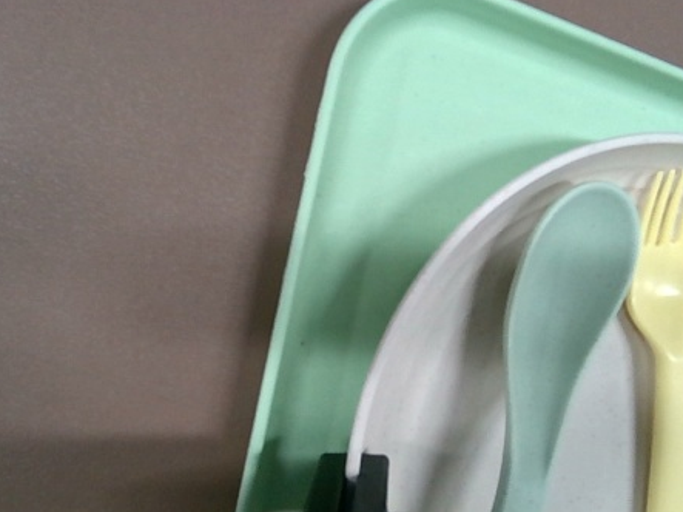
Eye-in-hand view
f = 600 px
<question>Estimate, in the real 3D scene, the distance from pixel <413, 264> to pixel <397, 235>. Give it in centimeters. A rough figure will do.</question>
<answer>About 1 cm, straight-line.</answer>
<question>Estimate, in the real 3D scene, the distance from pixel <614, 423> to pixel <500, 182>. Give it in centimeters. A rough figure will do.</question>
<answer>About 8 cm, straight-line.</answer>
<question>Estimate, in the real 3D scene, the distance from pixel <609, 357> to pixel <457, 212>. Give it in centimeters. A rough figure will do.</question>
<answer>About 6 cm, straight-line.</answer>
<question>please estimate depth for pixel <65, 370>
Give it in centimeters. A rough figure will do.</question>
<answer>I'd say 16 cm.</answer>
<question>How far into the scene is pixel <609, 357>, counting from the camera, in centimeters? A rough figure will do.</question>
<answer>About 17 cm from the camera.</answer>
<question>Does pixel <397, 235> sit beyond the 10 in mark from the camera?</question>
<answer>no</answer>
